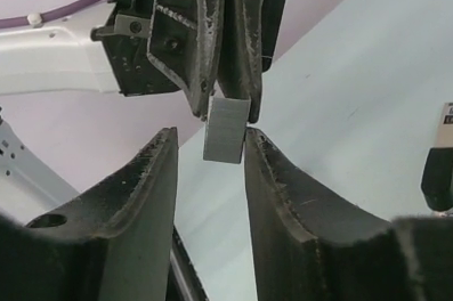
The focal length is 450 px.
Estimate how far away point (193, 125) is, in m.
0.913
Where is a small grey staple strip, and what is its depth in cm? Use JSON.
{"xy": [224, 133], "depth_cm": 14.4}
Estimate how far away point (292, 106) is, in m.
0.742
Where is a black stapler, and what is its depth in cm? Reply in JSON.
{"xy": [446, 159], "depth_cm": 44.8}
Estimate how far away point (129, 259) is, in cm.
6.3
